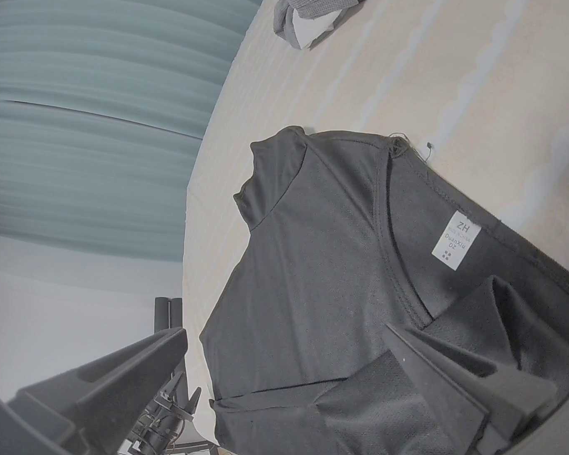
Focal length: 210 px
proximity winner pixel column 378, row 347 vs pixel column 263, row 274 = pixel column 378, row 347
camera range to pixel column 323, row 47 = 0.26 meters
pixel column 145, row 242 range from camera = 2.06 meters
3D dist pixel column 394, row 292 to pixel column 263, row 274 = 0.20 meters
